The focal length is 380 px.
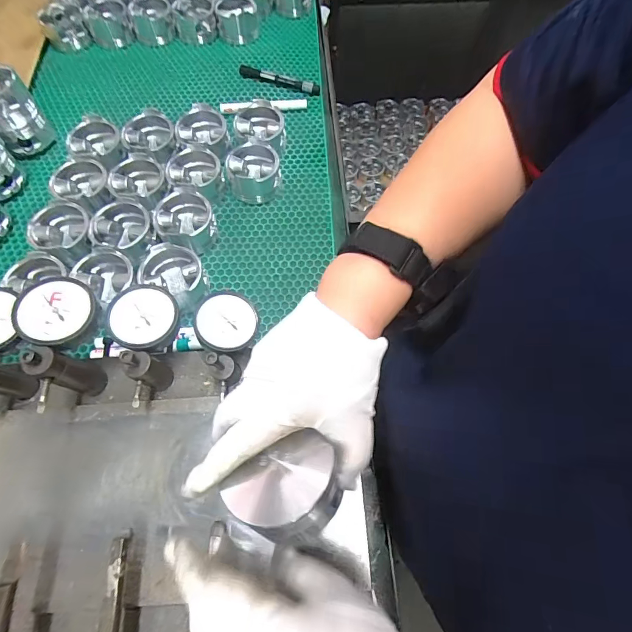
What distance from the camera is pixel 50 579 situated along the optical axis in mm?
283

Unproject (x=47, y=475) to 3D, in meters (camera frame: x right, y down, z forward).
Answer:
(-0.219, 0.130, 0.310)

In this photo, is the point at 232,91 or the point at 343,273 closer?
the point at 343,273

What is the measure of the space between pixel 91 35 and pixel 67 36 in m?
0.044

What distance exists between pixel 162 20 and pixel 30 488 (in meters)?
0.854

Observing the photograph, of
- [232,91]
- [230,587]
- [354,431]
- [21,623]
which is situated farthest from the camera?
[232,91]

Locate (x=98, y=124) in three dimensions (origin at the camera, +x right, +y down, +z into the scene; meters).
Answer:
(-0.341, -0.301, 0.598)

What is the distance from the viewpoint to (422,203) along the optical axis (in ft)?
0.885

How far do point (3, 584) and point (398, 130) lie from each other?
1544 mm

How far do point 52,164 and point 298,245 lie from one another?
45.3cm

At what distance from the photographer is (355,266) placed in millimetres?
256

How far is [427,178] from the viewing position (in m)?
0.271

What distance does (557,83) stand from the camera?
219 millimetres

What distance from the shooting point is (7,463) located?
31.4 centimetres

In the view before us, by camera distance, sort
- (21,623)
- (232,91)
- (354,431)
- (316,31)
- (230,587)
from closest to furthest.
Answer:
1. (230,587)
2. (354,431)
3. (21,623)
4. (232,91)
5. (316,31)

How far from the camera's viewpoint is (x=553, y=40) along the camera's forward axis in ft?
0.735

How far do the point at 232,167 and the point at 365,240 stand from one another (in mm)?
394

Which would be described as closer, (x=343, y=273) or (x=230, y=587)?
(x=230, y=587)

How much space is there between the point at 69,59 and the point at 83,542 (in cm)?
85.1

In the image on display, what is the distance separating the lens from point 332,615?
7.24 inches

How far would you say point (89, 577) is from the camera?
0.934 feet

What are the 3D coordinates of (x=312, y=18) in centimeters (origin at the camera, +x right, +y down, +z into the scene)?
(-0.9, -65.6, 83.9)

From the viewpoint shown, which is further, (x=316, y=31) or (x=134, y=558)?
(x=316, y=31)
